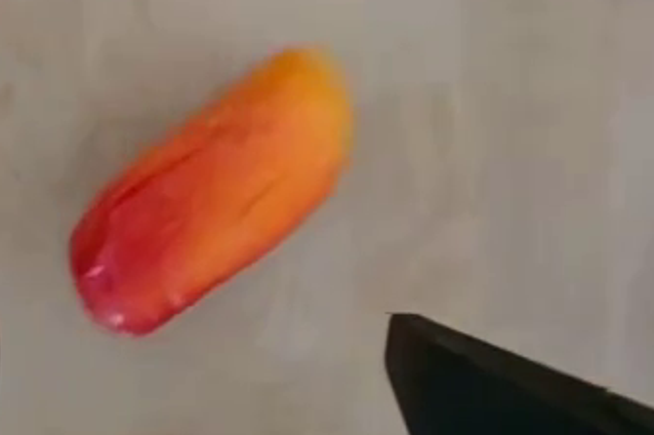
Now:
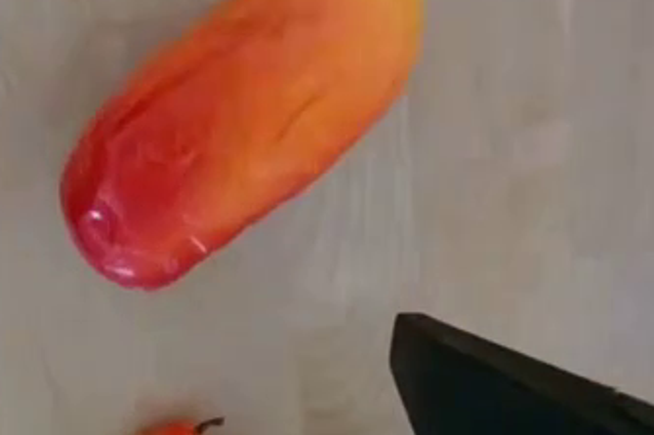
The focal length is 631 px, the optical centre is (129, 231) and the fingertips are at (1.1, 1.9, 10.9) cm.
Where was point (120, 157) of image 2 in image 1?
[119, 225]
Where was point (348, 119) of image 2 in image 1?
[294, 207]
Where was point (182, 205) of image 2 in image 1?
[166, 265]
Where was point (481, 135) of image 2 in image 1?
[399, 228]
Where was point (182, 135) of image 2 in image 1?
[168, 210]
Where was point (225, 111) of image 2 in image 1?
[201, 194]
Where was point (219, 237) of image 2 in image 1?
[194, 293]
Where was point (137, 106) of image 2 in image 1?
[134, 186]
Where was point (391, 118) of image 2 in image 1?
[325, 209]
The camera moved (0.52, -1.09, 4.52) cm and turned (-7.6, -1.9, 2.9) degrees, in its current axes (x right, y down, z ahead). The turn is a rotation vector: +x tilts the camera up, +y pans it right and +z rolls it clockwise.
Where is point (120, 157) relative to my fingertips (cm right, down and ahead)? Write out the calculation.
Match in image 1: (119, 225)
Lens distortion: small
Without the rotation = (119, 225) rotated by (7.6, 1.9, -2.9) degrees = (138, 141)
Disparity in x = 138 - 120 = 18 px
Pixels from centre = 138 - 129 = 9 px
Depth = (focal length * move right - pixels from centre * move ahead) / disparity = (631 * 0.52 - 9 * 4.52) / 18 = (328.12 - 40.68) / 18 = 287.44 / 18 = 16.0 cm
Right of the camera = (x - centre x) * depth / focal length = (120 - 129) * 16.0 / 631 = -0.2 cm
Down from the camera = (y - centre y) * depth / focal length = (157 - 231) * 16.0 / 631 = -1.9 cm
Offset = (right, down, depth) - fingertips = (-0.2, -1.9, 16.0) - (1.1, 1.9, 10.9) = (-1.3, -3.8, 5.1) cm
Between the fingers? no
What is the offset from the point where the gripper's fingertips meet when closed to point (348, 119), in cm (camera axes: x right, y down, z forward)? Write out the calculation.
Match in image 1: (294, 207)
Lens distortion: small
Without the rotation = (294, 207) rotated by (7.6, 1.9, -2.9) degrees = (316, 113)
Disparity in x = 316 - 348 = -32 px
Pixels from centre = 316 - 129 = 187 px
Depth = (focal length * move right - pixels from centre * move ahead) / disparity = (631 * 0.52 - 187 * 4.52) / (-32) = (328.12 - 845.24) / (-32) = -517.12 / (-32) = 16.2 cm
Right of the camera = (x - centre x) * depth / focal length = (348 - 129) * 16.2 / 631 = 5.6 cm
Down from the camera = (y - centre y) * depth / focal length = (119 - 231) * 16.2 / 631 = -2.9 cm
Offset = (right, down, depth) - fingertips = (5.6, -2.9, 16.2) - (1.1, 1.9, 10.9) = (4.5, -4.8, 5.3) cm
Between the fingers? no
